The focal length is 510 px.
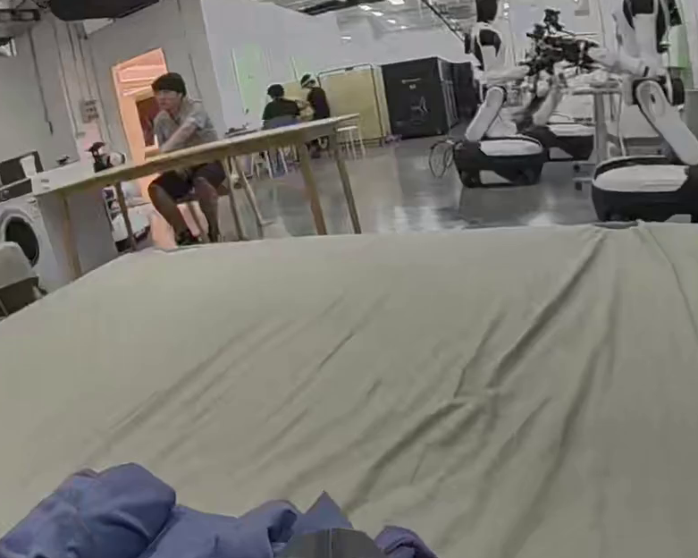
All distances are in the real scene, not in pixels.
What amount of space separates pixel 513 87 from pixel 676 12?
6.009 feet

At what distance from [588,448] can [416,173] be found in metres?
4.906

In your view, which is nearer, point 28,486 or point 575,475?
point 575,475

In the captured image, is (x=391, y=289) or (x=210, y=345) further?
(x=391, y=289)

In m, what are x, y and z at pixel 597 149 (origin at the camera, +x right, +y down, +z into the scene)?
(2.320, -1.238, 4.326)

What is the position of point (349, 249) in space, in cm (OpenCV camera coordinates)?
(0.0, -7.3, 123.6)

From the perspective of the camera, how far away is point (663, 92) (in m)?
2.133

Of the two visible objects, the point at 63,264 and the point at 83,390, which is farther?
the point at 63,264

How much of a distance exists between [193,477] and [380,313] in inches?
16.67

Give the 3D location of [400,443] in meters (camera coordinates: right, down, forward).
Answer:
(0.054, 0.168, 0.500)

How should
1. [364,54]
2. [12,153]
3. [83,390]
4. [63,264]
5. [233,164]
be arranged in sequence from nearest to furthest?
[83,390] < [63,264] < [233,164] < [12,153] < [364,54]

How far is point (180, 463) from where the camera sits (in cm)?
51.4

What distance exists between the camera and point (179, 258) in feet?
4.778

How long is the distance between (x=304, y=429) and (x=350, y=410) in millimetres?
60

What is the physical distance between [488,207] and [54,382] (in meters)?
3.043

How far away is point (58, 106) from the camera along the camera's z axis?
23.424 ft

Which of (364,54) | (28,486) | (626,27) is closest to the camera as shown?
(28,486)

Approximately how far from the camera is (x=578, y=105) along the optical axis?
15.304 feet

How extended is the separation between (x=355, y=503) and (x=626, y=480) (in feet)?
0.820

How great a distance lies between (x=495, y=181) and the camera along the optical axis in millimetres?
3875

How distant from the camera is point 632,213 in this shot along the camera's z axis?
7.474 feet

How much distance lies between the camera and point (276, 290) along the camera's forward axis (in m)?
1.025

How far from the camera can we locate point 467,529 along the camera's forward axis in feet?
1.239
